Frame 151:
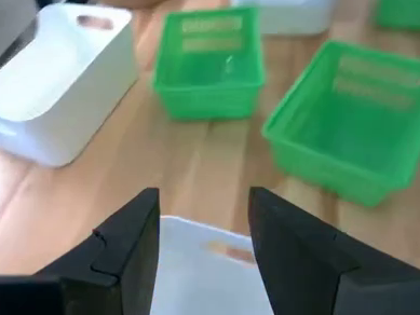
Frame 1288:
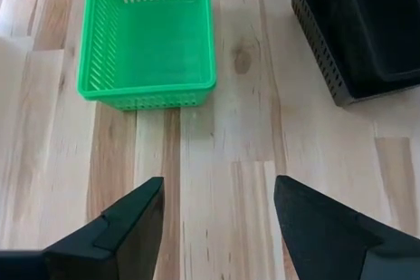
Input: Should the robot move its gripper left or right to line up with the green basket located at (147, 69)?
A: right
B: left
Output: B
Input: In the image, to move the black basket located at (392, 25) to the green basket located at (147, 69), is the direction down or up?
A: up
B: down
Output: B
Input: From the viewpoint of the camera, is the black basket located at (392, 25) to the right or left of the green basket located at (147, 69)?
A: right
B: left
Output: A
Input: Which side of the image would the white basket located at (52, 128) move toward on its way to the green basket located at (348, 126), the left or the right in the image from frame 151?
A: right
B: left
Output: A
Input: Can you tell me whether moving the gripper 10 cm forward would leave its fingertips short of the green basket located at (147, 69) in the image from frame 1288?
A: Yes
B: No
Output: A
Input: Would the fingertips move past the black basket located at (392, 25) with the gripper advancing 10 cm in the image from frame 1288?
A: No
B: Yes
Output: A
